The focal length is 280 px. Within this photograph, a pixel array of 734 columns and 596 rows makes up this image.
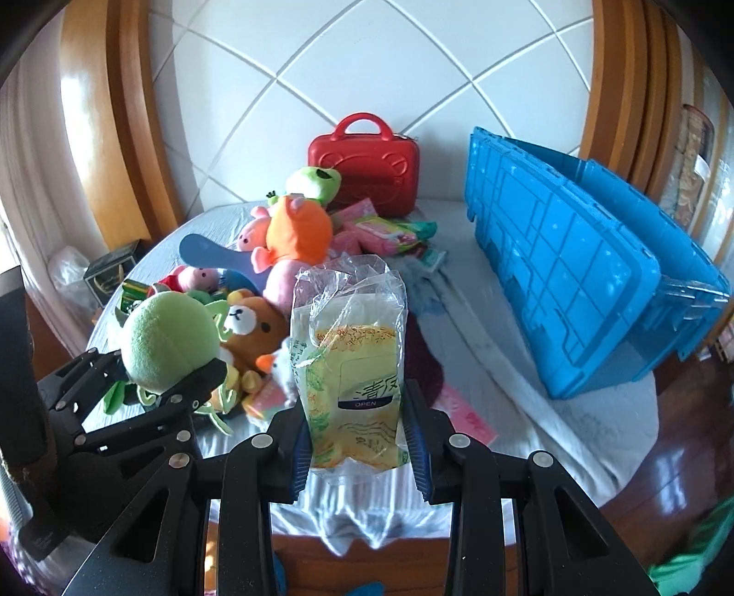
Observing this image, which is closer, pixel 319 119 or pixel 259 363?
pixel 259 363

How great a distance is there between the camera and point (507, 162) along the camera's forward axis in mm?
428

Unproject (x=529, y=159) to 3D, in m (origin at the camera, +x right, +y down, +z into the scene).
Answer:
(0.266, -0.231, 0.371)

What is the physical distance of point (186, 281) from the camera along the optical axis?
1.508 ft

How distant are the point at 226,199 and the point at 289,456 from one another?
3.540 feet

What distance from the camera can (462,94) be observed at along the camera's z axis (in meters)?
0.684

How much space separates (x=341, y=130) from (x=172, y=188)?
66.1cm

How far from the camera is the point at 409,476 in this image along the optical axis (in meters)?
0.314

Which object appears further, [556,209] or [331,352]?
[556,209]

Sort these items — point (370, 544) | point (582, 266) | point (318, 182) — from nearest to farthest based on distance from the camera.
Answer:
point (582, 266) → point (370, 544) → point (318, 182)

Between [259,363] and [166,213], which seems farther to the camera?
[166,213]

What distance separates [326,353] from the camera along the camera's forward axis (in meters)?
0.091

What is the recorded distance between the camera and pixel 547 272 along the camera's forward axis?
345 mm

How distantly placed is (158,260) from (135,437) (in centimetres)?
81.3

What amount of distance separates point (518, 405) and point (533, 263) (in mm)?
220

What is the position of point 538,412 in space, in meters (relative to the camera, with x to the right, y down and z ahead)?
(0.267, 0.174, 0.356)

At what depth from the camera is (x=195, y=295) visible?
409 mm

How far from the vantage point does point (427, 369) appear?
357mm

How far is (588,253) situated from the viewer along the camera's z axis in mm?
252

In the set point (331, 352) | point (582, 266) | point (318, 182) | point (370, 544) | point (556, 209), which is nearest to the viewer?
point (331, 352)

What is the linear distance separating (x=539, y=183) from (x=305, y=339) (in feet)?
1.360

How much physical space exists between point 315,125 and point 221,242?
463 millimetres

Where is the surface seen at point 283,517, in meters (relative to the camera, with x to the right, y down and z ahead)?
(-0.119, 0.312, 0.303)
